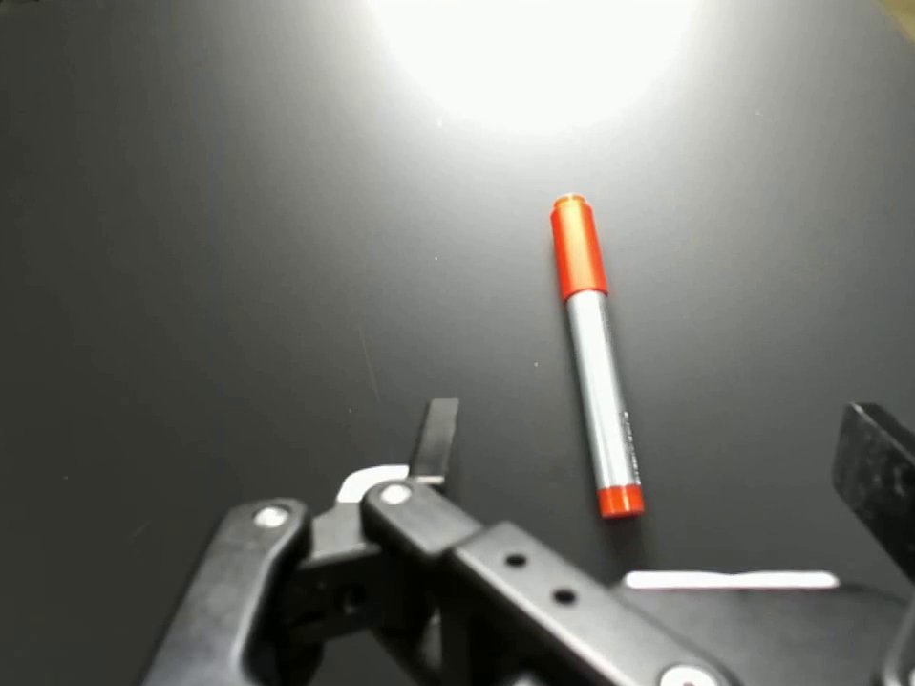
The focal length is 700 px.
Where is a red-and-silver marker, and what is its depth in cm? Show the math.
Location: (595, 358)
Opposite edges: (567, 195), (622, 517)
Size in pixels = √((622 - 567)² + (517 - 195)²) = 327 px
Real size ≈ 13.9 cm
Distance = focal length · real size / size in pixels = 700 · 13.9 / 327 = 29.8 cm
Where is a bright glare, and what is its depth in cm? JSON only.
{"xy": [532, 48], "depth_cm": 35.9}
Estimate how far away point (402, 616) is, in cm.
11.5
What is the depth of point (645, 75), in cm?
34.5
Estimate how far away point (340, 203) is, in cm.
33.7
